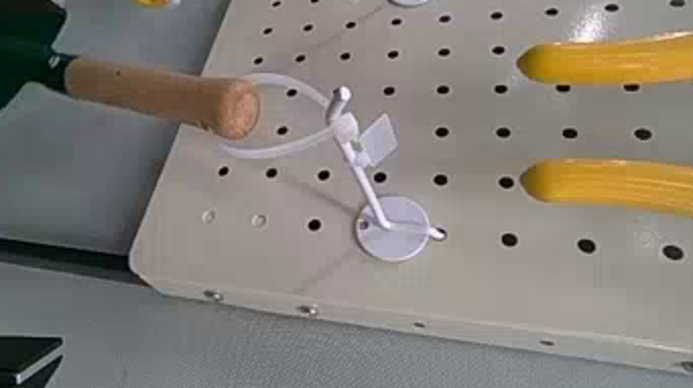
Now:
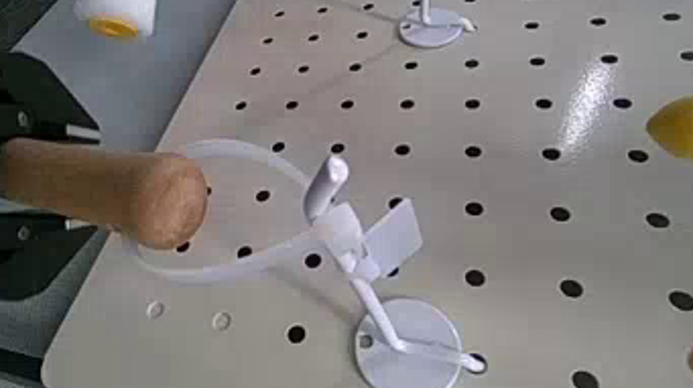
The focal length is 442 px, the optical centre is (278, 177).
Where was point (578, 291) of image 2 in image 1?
[510, 184]
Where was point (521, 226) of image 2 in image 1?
[475, 142]
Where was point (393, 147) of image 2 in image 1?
[382, 89]
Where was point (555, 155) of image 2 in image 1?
[504, 89]
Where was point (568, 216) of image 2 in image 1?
[508, 134]
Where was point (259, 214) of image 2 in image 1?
[280, 144]
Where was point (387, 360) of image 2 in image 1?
[378, 236]
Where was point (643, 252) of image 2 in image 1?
[557, 156]
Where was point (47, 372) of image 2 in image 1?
[133, 263]
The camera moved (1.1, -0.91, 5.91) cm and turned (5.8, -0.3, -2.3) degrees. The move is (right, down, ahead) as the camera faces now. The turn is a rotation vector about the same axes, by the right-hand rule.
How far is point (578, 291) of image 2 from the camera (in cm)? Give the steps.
In image 1: (510, 184)
Lens distortion: small
Without the rotation = (510, 184) rotated by (-5.8, 0.3, 2.3) degrees = (513, 239)
Shift in x = 513 - 578 = -65 px
Pixels from centre = 513 - 278 = 235 px
Depth = (focal length * move right - pixels from centre * move ahead) / shift = (442 * 1.1 - 235 * 5.91) / (-65) = (486.2 - 1388.85) / (-65) = -902.65 / (-65) = 13.9 cm
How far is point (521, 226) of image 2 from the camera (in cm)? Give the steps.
In image 1: (475, 142)
Lens distortion: small
Without the rotation = (475, 142) rotated by (-5.8, 0.3, 2.3) degrees = (478, 195)
Shift in x = 478 - 521 = -43 px
Pixels from centre = 478 - 278 = 200 px
Depth = (focal length * move right - pixels from centre * move ahead) / shift = (442 * 1.1 - 200 * 5.91) / (-43) = (486.2 - 1182) / (-43) = -695.8 / (-43) = 16.2 cm
